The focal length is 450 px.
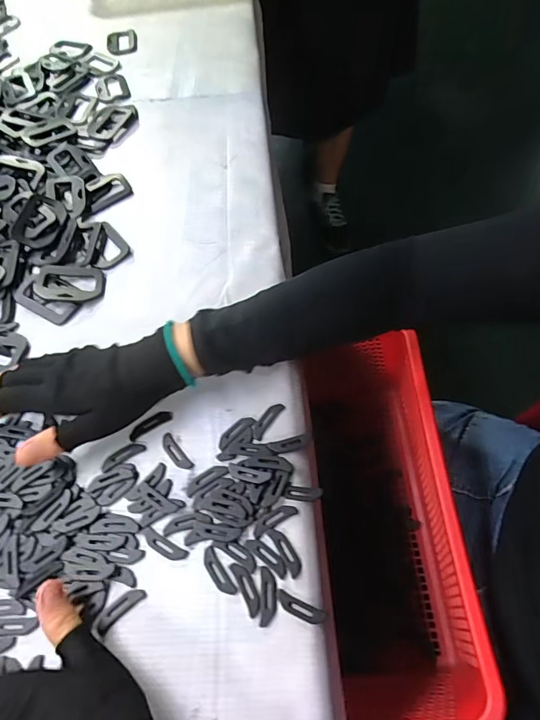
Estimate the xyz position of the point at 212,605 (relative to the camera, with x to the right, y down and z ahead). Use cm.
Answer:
(-3.8, 16.5, 30.5)

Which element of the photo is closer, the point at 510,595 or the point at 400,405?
the point at 510,595

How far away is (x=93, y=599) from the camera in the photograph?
311 millimetres

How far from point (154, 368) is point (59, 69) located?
56.0 centimetres

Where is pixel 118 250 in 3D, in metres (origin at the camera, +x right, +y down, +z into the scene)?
(-0.156, -0.113, 0.465)

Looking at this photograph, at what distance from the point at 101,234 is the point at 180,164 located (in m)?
0.133

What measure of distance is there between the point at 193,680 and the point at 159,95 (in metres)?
0.655

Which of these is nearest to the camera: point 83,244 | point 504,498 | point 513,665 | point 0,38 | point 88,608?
point 88,608

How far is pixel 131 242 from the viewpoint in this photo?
0.474 meters

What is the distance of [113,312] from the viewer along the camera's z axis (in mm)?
431

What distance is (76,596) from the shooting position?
31.2cm

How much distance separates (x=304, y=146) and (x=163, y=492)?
1.263 meters

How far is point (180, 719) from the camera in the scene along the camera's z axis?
0.276m

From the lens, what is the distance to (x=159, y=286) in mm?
444

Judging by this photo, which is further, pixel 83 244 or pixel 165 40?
pixel 165 40

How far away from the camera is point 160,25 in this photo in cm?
69.9

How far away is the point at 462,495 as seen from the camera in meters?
0.461

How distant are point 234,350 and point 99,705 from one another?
0.230 meters

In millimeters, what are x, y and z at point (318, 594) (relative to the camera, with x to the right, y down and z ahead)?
(33, 157, 304)

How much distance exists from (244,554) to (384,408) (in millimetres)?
289

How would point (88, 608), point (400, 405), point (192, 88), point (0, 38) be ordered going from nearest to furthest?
point (88, 608), point (400, 405), point (192, 88), point (0, 38)

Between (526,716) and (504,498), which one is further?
(504,498)

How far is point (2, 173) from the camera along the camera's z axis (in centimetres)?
51.4
